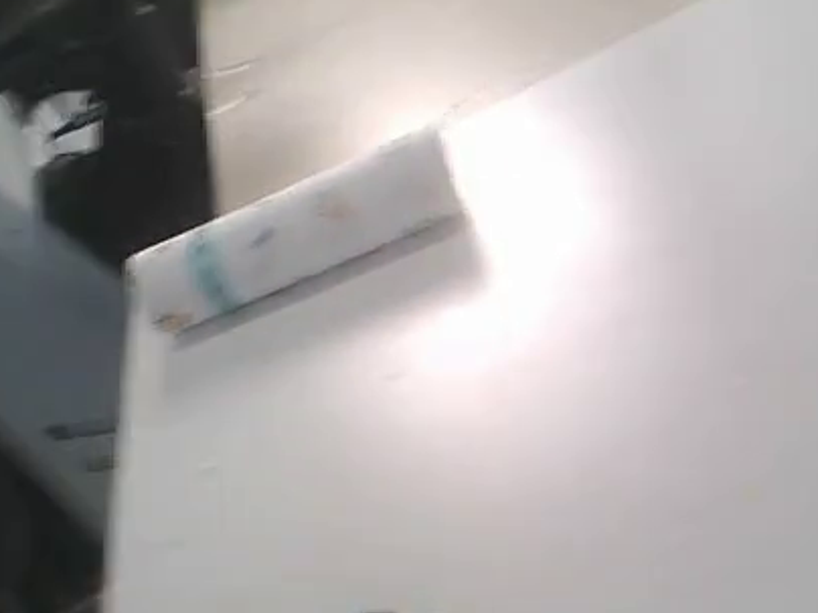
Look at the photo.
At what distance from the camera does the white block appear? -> 0.741 m
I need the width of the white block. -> 0.067 m
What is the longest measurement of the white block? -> 0.250 m
